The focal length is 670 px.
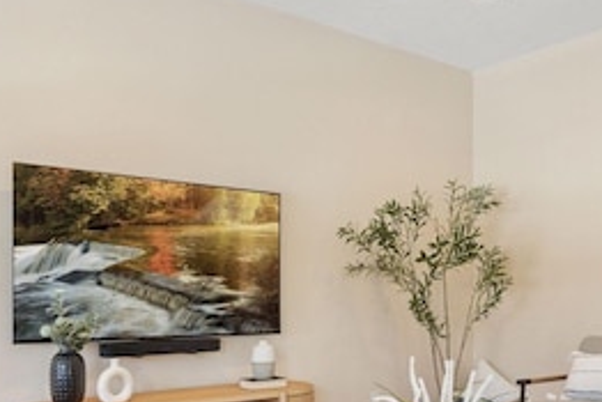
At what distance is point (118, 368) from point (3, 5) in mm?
1819

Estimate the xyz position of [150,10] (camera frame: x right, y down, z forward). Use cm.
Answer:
(-81, -101, 390)

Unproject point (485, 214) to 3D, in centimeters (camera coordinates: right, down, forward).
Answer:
(144, 12, 515)

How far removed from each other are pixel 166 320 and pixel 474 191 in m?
2.50

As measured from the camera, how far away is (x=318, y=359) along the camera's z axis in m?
4.25

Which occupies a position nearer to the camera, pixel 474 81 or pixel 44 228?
pixel 44 228

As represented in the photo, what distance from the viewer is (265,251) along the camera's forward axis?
4.07 m

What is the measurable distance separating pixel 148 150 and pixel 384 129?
1782 mm

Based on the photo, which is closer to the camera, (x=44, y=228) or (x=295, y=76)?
(x=44, y=228)

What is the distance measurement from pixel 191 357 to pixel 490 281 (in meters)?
2.15

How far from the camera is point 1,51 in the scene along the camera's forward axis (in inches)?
134

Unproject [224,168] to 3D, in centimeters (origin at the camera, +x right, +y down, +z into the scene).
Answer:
(-44, -17, 405)

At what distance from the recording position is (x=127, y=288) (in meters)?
3.53

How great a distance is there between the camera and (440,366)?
4803 mm

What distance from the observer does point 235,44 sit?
4197mm

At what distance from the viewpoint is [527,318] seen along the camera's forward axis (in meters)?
4.77

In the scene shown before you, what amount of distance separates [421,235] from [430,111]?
94 cm

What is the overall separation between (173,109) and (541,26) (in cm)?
248

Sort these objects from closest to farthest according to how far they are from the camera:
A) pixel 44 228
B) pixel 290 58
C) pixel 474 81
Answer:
pixel 44 228 → pixel 290 58 → pixel 474 81

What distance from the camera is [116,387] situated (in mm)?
3218

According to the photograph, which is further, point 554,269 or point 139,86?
point 554,269

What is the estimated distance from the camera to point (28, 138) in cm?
341

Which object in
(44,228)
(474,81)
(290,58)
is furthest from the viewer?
(474,81)
